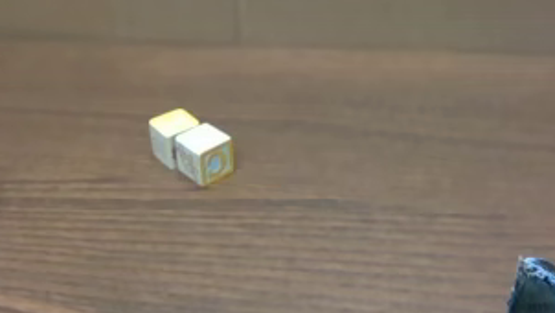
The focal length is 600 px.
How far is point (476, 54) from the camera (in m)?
0.585
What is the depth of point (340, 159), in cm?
44.5
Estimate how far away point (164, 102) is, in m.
0.550
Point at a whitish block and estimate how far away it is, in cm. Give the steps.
Location: (168, 126)
Edges: (156, 155), (180, 109)
Size in the image = √((180 - 156)² + (155 - 109)²) = 52 px
Actual size ≈ 3.9 cm
Depth = focal length · actual size / size in the image = 600 · 3.9 / 52 = 45.0 cm
